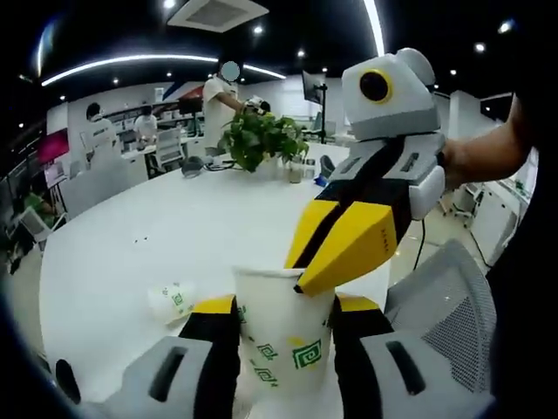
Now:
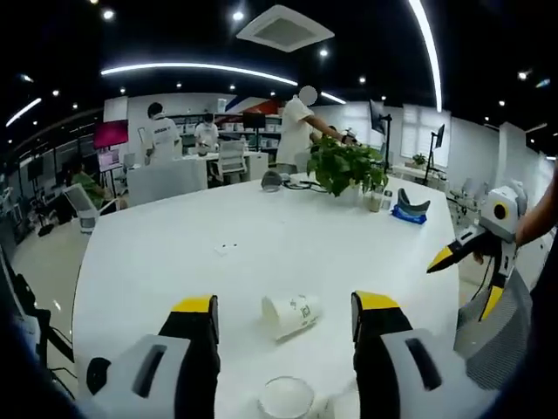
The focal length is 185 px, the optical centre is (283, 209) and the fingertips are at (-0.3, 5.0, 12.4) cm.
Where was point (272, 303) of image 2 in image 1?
[148, 294]
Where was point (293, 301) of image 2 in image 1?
[166, 290]
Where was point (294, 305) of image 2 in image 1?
[166, 294]
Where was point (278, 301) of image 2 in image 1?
[153, 292]
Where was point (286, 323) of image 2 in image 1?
[159, 312]
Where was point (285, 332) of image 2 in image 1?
[168, 319]
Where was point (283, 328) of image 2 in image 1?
[158, 317]
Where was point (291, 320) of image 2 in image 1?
[164, 309]
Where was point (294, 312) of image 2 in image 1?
[167, 300]
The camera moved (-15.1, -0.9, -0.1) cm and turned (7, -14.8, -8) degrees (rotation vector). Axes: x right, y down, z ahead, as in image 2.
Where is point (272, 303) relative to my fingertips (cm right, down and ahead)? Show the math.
Match in image 1: (148, 294)
Lens distortion: too large to triangulate
Estimated depth ≈ 24.5 cm
Right of the camera ≈ -1.6 cm
Down from the camera ≈ 13.7 cm
From the fingertips = (right, down, depth) - fingertips = (-1.6, 13.7, 24.5) - (-0.3, 5.0, 12.4) = (-1.3, 8.7, 12.1) cm
If I closed now, would that point be between the fingertips? no
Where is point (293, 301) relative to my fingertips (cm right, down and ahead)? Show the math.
Match in image 1: (166, 290)
Lens distortion: too large to triangulate
Estimated depth ≈ 25.6 cm
Right of the camera ≈ 1.5 cm
Down from the camera ≈ 14.0 cm
From the fingertips = (right, down, depth) - fingertips = (1.5, 14.0, 25.6) - (-0.3, 5.0, 12.4) = (1.8, 9.0, 13.2) cm
If I closed now, would that point be between the fingertips? no
